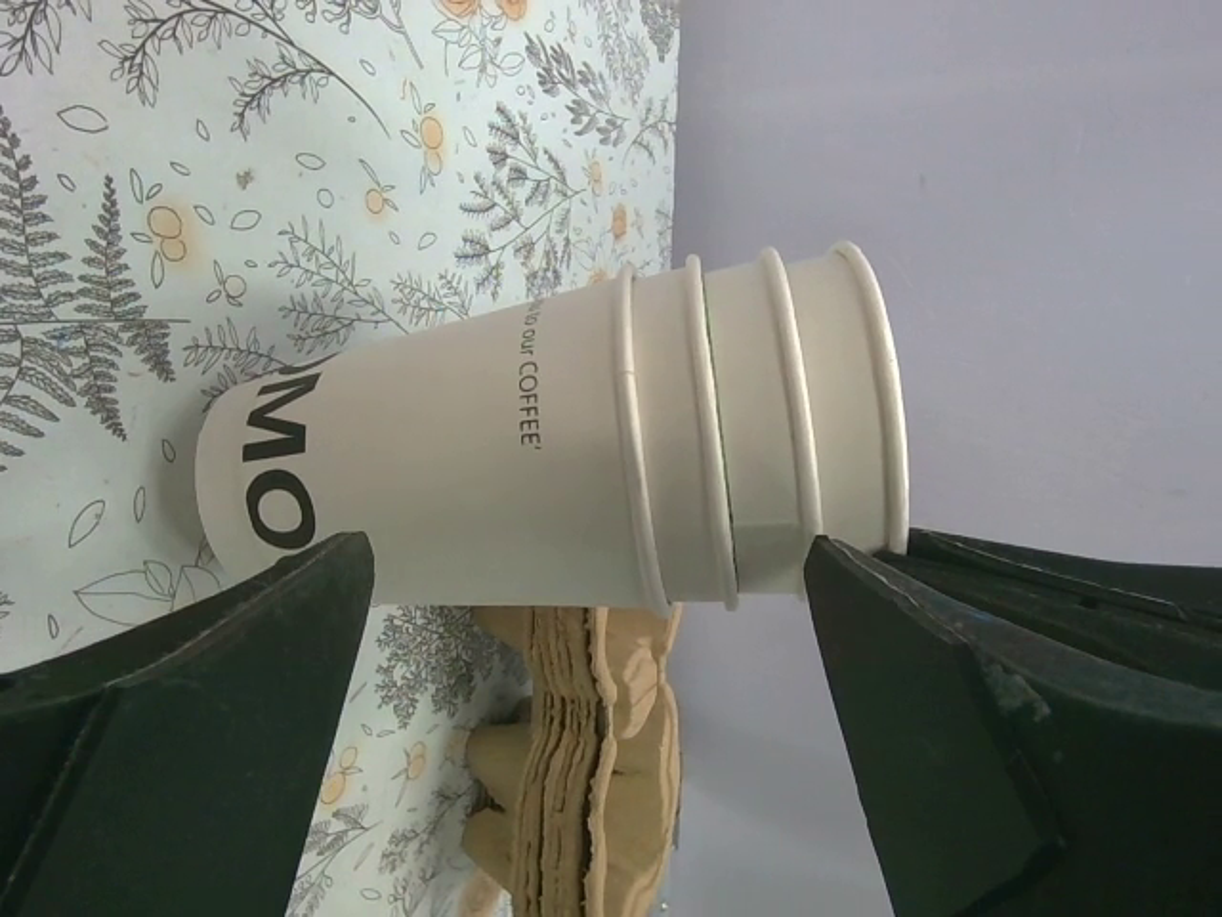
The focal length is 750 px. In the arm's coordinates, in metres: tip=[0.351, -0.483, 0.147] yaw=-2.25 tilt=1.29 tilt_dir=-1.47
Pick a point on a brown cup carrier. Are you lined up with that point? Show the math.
Brown cup carrier: at (575, 835)
Going straight down, the gripper lands at: (398, 535)
Error right in the image: about 0.109 m
Error up in the image: about -0.141 m
Image right, in the arm's axes = (cos(yaw), sin(yaw)) = (cos(-2.25), sin(-2.25)) = (-0.628, -0.778)
Image up, in the arm's axes = (-sin(yaw), cos(yaw)) = (0.778, -0.628)
Move = error right * image right + error up * image up = 0.109 * (-0.628, -0.778) + (-0.141) * (0.778, -0.628) = (-0.178, 0.004) m
New position = tip + move = (0.351, -0.483) + (-0.178, 0.004) = (0.173, -0.479) m
Length of the move = sqrt((-0.178)^2 + 0.004^2) = 0.178 m
Lined up (within 0.02 m)? 0.178 >= 0.02, so no
